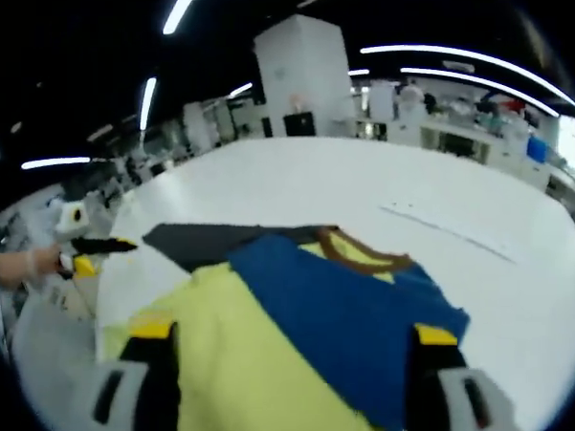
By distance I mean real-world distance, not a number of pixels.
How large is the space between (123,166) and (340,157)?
18.889 ft

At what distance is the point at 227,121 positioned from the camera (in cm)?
526.5

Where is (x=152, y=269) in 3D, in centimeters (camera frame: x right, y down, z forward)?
(-26.5, 9.9, 31.9)

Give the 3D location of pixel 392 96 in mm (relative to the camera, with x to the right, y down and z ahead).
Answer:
(1163, -1379, 1746)

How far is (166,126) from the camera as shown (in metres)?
4.443

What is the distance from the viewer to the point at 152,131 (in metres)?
4.240

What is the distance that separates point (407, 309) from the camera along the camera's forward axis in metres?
0.168

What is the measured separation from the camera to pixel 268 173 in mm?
667

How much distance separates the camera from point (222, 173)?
31.28 inches

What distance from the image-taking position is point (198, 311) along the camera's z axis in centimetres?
21.7

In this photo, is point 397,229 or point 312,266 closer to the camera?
point 312,266

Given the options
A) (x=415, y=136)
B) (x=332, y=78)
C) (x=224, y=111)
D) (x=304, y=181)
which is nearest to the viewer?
(x=304, y=181)

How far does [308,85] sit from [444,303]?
2853 mm

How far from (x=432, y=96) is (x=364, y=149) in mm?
5431

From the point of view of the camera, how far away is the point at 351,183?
48.5 centimetres

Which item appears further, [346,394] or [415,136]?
[415,136]

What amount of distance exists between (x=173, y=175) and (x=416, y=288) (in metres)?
1.301

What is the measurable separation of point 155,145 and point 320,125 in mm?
4525

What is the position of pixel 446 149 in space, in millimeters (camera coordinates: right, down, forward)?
(2377, -1065, 2219)

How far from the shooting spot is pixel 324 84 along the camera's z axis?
2.406 metres

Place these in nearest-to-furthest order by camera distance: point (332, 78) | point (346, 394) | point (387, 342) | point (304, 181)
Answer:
point (346, 394)
point (387, 342)
point (304, 181)
point (332, 78)

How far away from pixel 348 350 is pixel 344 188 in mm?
373

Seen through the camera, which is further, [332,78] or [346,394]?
[332,78]
